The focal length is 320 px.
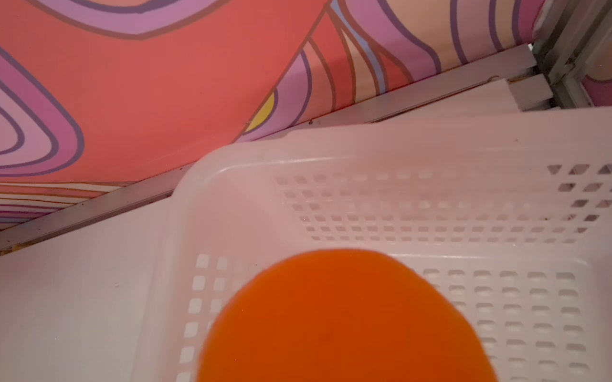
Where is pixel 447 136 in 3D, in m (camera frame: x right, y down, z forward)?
(0.062, -0.022, 0.134)

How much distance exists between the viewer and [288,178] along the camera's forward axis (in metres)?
0.171

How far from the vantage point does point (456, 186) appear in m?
0.151

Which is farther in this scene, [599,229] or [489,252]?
[489,252]

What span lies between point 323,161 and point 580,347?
18.6 centimetres

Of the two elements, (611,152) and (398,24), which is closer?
(611,152)

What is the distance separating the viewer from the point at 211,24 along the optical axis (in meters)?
0.209

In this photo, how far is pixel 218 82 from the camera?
25.4cm

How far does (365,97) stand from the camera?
0.955 feet

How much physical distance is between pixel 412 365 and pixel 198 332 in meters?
0.142

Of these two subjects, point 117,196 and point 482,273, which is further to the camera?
point 117,196

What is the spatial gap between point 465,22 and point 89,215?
1.287 feet

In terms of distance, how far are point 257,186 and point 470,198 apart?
114mm

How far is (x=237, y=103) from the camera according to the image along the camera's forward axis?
277 mm

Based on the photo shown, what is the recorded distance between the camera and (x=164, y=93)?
25.7 centimetres

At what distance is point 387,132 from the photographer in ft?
0.473

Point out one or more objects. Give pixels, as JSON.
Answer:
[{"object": "orange", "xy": [352, 366]}]

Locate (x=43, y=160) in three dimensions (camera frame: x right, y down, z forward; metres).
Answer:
(-0.231, -0.025, 0.307)
